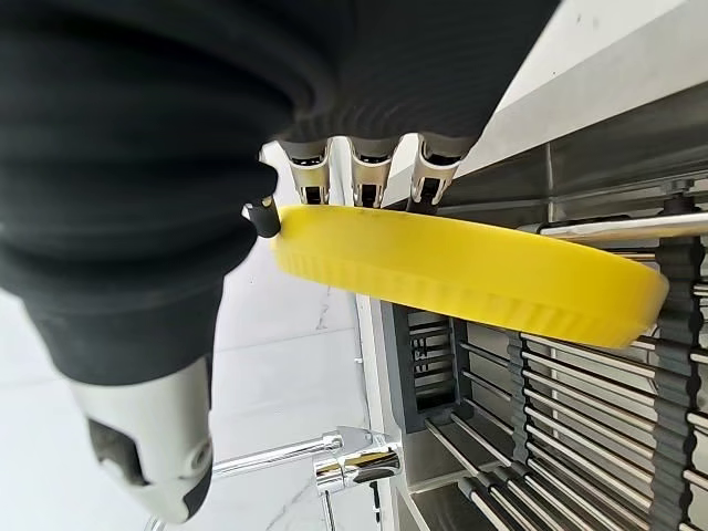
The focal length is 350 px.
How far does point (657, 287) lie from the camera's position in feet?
0.392

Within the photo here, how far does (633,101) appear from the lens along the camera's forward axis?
0.114m

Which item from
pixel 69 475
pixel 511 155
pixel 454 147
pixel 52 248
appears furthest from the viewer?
pixel 69 475

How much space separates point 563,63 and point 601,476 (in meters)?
0.246

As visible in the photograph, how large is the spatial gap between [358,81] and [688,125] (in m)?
0.122

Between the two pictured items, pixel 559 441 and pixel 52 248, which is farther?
pixel 559 441

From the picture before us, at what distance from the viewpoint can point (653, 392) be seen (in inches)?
7.38

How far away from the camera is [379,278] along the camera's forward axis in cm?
12.4

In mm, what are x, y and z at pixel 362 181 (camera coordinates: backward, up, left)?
(-156, 46, -11)

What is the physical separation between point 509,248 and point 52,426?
572 millimetres

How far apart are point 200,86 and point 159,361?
43mm

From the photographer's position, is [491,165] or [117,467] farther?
[491,165]

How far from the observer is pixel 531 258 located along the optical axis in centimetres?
10.8

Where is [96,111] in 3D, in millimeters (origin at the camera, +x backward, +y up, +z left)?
(-40, 20, 28)

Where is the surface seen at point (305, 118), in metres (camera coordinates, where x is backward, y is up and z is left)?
(-0.077, 0.037, 0.007)

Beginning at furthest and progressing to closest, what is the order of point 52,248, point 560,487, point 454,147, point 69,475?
point 69,475 → point 560,487 → point 454,147 → point 52,248

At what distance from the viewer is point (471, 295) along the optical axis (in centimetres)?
11.2

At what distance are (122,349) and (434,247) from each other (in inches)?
3.60

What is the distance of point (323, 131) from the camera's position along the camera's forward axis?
8.9 centimetres

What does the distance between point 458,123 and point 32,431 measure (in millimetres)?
594

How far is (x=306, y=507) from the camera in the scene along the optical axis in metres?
0.543

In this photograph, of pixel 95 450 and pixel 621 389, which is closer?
pixel 95 450

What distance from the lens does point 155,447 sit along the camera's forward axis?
0.066 meters
